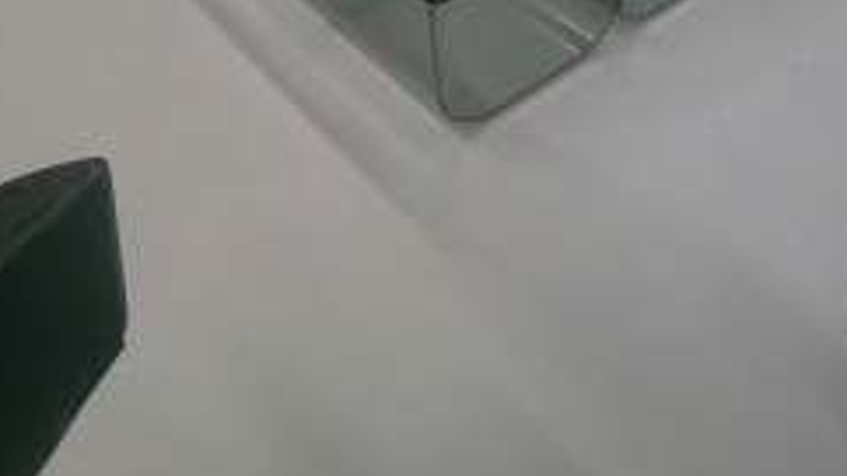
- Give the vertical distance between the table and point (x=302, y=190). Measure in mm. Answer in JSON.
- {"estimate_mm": 0}
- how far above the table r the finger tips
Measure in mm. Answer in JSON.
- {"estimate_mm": 56}
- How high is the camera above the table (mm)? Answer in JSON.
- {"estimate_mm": 143}
